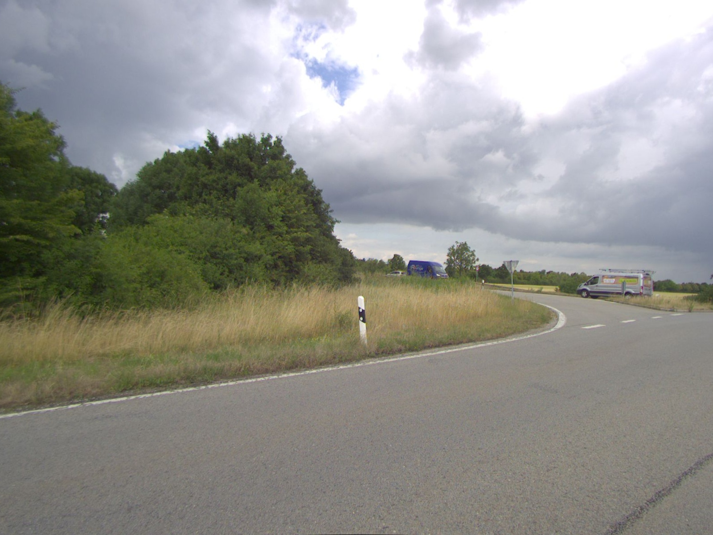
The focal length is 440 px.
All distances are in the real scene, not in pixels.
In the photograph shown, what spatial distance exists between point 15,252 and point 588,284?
41599 mm

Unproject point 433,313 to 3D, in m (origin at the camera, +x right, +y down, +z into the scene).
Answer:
(2.58, 1.49, 14.66)

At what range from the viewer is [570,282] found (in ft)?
171

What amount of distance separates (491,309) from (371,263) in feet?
89.9

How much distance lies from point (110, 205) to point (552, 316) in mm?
30826

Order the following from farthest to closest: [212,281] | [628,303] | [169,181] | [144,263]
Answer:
1. [169,181]
2. [628,303]
3. [212,281]
4. [144,263]

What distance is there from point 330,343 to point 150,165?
27.5 m

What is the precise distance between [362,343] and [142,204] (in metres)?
26.0

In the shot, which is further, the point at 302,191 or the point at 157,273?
the point at 302,191

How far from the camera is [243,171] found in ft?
91.0

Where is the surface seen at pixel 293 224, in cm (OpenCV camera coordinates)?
(-365, -236, 2537)

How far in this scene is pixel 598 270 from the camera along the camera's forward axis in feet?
129

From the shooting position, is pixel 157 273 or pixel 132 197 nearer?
pixel 157 273

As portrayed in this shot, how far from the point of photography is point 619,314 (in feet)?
55.8

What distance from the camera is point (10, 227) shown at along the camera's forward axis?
1085 centimetres

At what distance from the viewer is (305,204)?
27143mm

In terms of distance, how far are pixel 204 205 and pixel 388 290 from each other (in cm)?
1207

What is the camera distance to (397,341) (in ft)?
28.8

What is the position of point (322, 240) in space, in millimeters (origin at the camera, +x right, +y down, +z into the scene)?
(-2301, -1739, 29941)

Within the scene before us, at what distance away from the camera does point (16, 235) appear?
399 inches

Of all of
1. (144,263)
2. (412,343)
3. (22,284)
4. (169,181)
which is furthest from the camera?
(169,181)

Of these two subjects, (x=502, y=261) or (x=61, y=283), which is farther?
(x=502, y=261)

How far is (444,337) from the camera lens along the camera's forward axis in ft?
32.2
